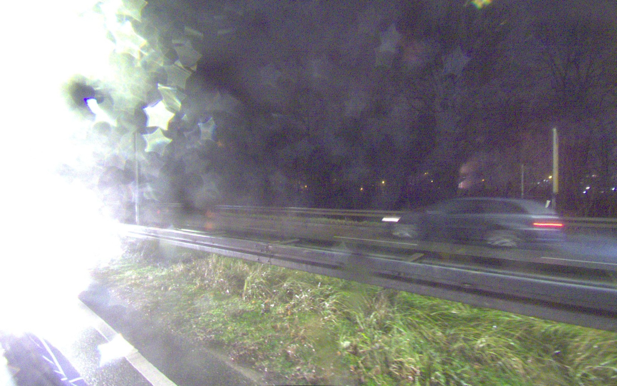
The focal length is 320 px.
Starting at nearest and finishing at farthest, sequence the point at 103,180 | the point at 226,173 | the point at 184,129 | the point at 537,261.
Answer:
the point at 537,261 < the point at 226,173 < the point at 103,180 < the point at 184,129

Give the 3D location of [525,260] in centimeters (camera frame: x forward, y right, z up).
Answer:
(851, 589, -177)

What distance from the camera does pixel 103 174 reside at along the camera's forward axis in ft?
164

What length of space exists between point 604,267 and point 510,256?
8.38 feet

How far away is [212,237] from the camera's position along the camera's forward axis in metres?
6.09

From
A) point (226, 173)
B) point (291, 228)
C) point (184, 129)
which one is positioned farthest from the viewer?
point (184, 129)

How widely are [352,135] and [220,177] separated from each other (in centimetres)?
1448

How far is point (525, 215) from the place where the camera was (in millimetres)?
8583

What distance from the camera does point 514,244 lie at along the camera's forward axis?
884cm

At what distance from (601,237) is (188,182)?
33604mm

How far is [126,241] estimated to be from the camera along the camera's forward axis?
8.60 metres

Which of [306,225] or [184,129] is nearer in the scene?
[306,225]

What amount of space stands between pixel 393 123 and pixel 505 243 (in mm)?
20414

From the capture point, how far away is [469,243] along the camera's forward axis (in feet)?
32.0

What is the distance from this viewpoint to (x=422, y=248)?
28.2ft

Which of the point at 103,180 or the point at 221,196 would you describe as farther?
the point at 103,180

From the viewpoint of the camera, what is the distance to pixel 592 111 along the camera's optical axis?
34325 millimetres

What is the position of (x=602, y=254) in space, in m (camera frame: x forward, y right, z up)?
(7.74, 7.20, -1.47)

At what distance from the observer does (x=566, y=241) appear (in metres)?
8.07

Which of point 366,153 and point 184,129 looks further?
point 184,129

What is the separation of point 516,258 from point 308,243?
570 cm

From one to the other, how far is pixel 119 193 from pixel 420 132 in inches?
1816

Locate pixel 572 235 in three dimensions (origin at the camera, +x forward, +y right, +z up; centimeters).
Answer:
(797, 668, -105)
